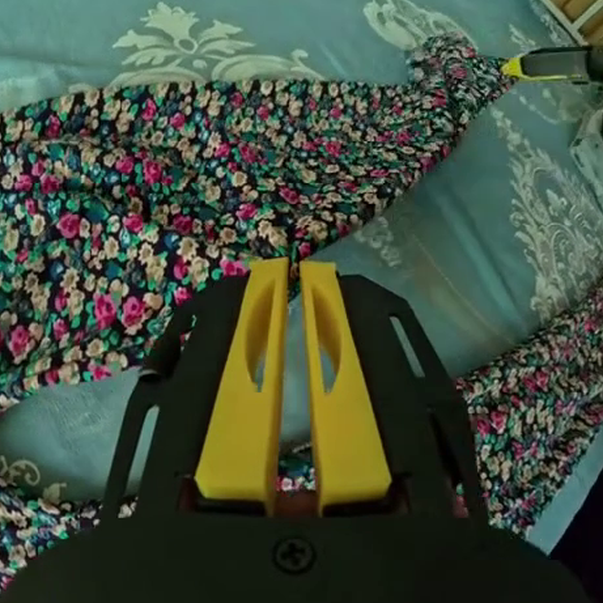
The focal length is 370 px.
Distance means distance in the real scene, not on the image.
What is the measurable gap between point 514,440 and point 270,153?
34.4 centimetres

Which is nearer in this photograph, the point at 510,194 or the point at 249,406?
the point at 249,406

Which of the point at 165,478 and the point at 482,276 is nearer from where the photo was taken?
the point at 165,478

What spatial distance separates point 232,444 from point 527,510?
14.71 inches

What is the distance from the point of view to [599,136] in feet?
1.61

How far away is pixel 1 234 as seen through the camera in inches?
7.64

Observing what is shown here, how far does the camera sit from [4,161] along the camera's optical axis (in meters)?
0.20

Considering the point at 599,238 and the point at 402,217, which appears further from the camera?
the point at 599,238

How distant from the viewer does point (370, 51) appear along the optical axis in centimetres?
38.7

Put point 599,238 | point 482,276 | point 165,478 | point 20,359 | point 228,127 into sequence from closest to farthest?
point 165,478, point 20,359, point 228,127, point 482,276, point 599,238

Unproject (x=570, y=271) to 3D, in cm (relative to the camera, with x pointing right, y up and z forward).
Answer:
(36.8, 3.6, 42.2)

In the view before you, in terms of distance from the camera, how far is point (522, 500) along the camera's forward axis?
0.915 feet

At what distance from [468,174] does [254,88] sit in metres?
0.26

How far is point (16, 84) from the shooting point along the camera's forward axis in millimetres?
223

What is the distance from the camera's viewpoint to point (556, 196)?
0.46 metres

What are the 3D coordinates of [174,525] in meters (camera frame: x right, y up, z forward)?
(-0.021, -0.037, 0.052)

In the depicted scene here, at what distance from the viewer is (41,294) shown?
200 millimetres

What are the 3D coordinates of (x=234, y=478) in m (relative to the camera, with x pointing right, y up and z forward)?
(-0.012, -0.034, 0.065)

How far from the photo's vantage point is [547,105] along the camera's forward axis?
21.55 inches

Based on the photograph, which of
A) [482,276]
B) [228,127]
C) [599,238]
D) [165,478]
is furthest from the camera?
[599,238]

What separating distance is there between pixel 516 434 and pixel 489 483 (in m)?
0.06

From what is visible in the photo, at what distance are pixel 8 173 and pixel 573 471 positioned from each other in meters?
0.62

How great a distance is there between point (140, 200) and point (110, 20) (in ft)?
0.73
